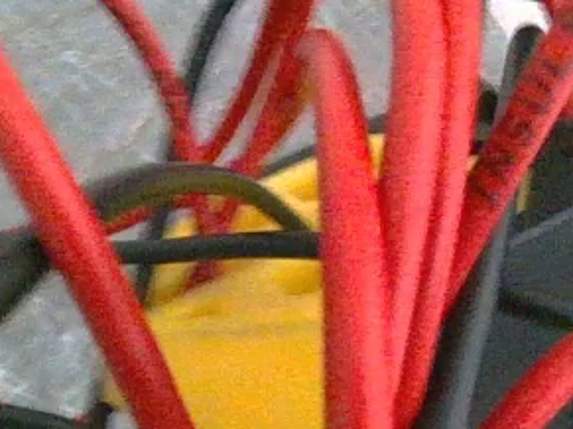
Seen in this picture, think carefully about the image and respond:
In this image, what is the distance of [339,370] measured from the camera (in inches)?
2.05

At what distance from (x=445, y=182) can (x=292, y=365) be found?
0.04 metres

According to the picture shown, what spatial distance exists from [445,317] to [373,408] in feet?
0.05

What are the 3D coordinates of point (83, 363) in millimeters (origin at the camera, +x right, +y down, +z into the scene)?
(-57, 43, 222)

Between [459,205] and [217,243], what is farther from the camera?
[217,243]

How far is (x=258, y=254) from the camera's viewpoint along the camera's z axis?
0.10 m

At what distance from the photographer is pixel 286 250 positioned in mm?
103

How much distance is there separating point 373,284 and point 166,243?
0.06 m

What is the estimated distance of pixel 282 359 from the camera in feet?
0.30

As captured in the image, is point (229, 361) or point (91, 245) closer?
point (91, 245)

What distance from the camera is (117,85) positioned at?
11.11 inches

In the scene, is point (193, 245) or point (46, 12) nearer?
point (193, 245)

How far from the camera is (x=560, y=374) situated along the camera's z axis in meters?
0.07

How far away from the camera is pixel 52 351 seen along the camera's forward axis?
0.714ft

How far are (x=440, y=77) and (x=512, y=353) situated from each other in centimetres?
4.8

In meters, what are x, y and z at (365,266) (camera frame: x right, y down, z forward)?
(0.006, 0.004, 0.054)

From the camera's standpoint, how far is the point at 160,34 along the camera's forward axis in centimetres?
31.1
